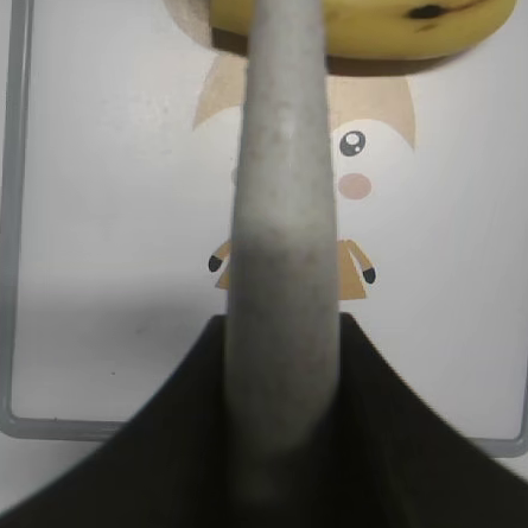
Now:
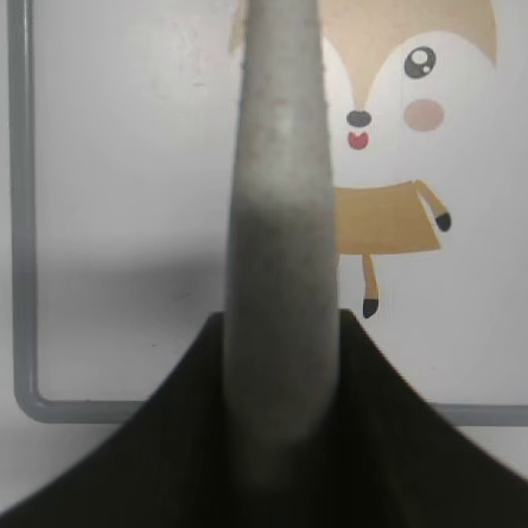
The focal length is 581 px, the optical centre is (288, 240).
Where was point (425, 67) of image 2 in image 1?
[356, 147]
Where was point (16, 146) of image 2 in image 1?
[5, 196]
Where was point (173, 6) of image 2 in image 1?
[149, 87]
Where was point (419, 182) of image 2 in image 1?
[350, 241]
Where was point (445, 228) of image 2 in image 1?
[370, 280]
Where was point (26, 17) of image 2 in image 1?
[23, 89]
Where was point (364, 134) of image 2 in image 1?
hidden
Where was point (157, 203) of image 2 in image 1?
[126, 250]
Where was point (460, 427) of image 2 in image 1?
hidden
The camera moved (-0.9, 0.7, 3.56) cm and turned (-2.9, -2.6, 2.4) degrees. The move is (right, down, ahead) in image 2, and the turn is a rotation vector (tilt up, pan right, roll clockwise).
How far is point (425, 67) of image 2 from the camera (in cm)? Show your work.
Same point in image 1: (356, 147)
Lens distortion: small
Without the rotation = (356, 147) rotated by (2.9, 2.6, -2.4) degrees = (379, 113)
Parallax in x = 379 − 425 = -46 px
Pixels from centre = 379 − 288 = 91 px
Depth = (focal length × move right − pixels from centre × move ahead) / parallax = (581 × (-0.9) − 91 × 3.56) / (-46) = (-522.9 − 323.96) / (-46) = -846.86 / (-46) = 18.4 cm
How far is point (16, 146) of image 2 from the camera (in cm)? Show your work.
Same point in image 1: (5, 196)
Lens distortion: small
Without the rotation = (5, 196) rotated by (2.9, 2.6, -2.4) degrees = (34, 179)
Parallax in y = 179 − 146 = 33 px
Pixels from centre = 179 − 240 = -61 px
Depth = (focal length × move down − pixels from centre × move ahead) / parallax = (581 × 0.7 − (-61) × 3.56) / 33 = (406.7 − (-217.16)) / 33 = 623.86 / 33 = 18.9 cm
